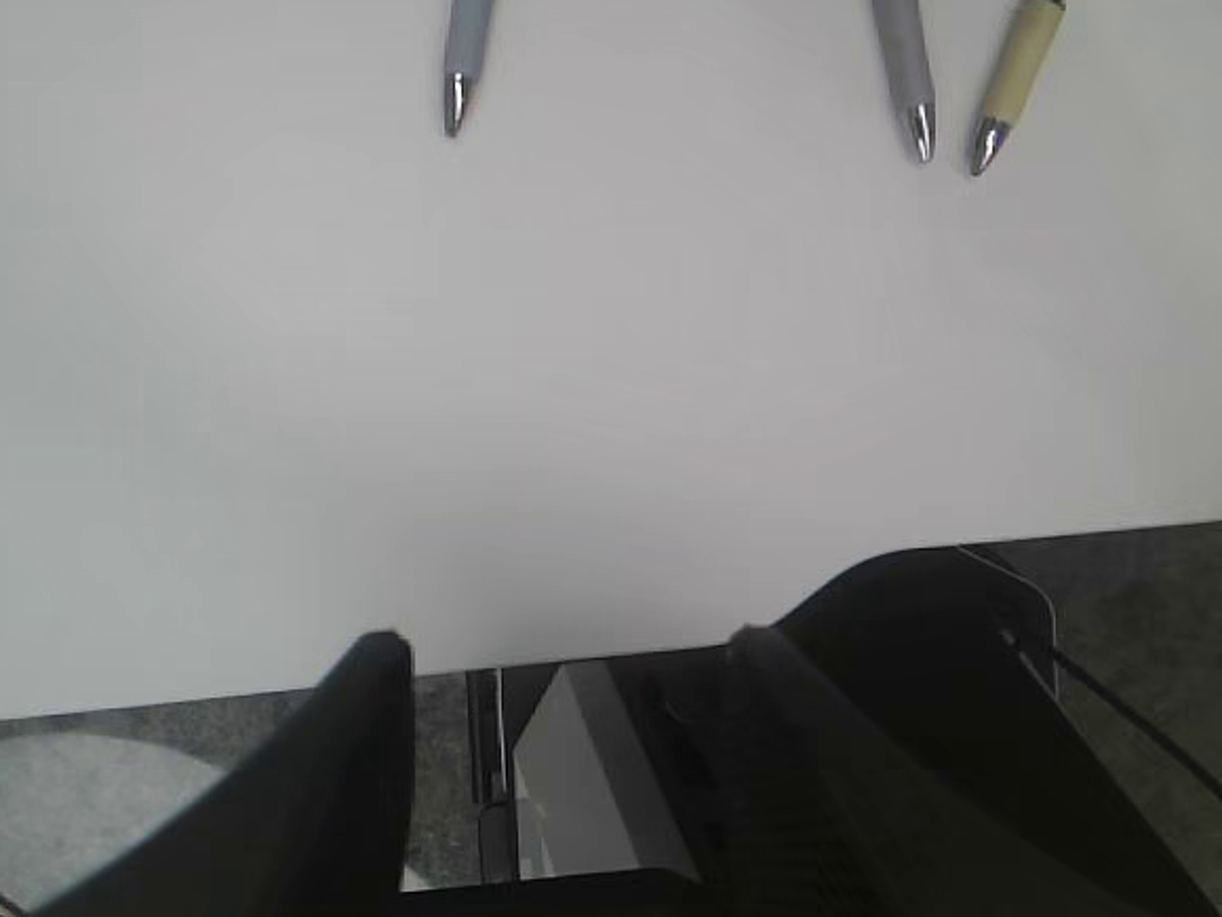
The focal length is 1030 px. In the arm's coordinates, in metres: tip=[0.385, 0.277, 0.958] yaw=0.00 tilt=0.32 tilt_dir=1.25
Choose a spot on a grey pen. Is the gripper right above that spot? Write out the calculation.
Grey pen: pixel (460, 66)
Where the gripper would land: (492, 500)
Gap right in the picture ≈ -0.010 m
Gap up in the picture ≈ 0.124 m
Picture right, in the arm's axes = (cos(yaw), sin(yaw)) = (cos(0.00), sin(0.00)) = (1.000, 0.000)
Picture up, in the arm's axes = (-sin(yaw), cos(yaw)) = (0.000, 1.000)
Move = gap right × picture right + gap up × picture up = -0.010 × (1.000, 0.000) + 0.124 × (0.000, 1.000) = (-0.010, 0.124) m
New position = tip + move = (0.385, 0.277) + (-0.010, 0.124) = (0.375, 0.401) m
Length of the move = √((-0.010)² + 0.124²) = 0.124 m
Lined up (within 0.02 m)? 0.124 ≥ 0.02, so no
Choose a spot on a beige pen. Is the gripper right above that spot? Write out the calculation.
Beige pen: pixel (1033, 32)
Where the gripper would land: (492, 500)
Gap right in the picture ≈ 0.159 m
Gap up in the picture ≈ 0.140 m
Picture right, in the arm's axes = (cos(yaw), sin(yaw)) = (cos(0.00), sin(0.00)) = (1.000, 0.000)
Picture up, in the arm's axes = (-sin(yaw), cos(yaw)) = (0.000, 1.000)
Move = gap right × picture right + gap up × picture up = 0.159 × (1.000, 0.000) + 0.140 × (0.000, 1.000) = (0.159, 0.140) m
New position = tip + move = (0.385, 0.277) + (0.159, 0.140) = (0.544, 0.417) m
Length of the move = √(0.159² + 0.140²) = 0.212 m
Lined up (within 0.02 m)? 0.212 ≥ 0.02, so no
